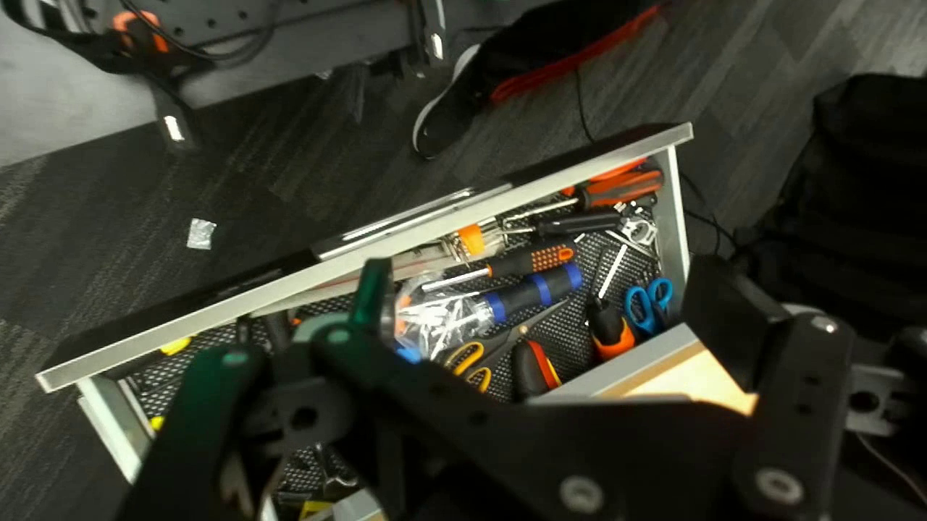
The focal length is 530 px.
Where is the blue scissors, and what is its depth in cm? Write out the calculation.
Pixel: (655, 297)
Edge pixels: (641, 330), (652, 281)
Size in the image = sqrt((652 - 641)^2 + (330 - 281)^2) = 50 px
Physical size: about 7.0 cm
Distance = focal length * physical size / size in the image = 530 * 7.0 / 50 = 74.2 cm
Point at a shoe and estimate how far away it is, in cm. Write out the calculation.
Pixel: (449, 113)
Edge pixels: (440, 93), (474, 117)
Size in the image = sqrt((474 - 440)^2 + (117 - 93)^2) = 42 px
Physical size: about 10.2 cm
Distance = focal length * physical size / size in the image = 530 * 10.2 / 42 = 128.7 cm
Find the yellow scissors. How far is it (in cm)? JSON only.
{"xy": [484, 349], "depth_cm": 64.8}
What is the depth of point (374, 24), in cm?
52.7
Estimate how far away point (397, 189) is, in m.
1.33
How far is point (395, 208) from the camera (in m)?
1.34
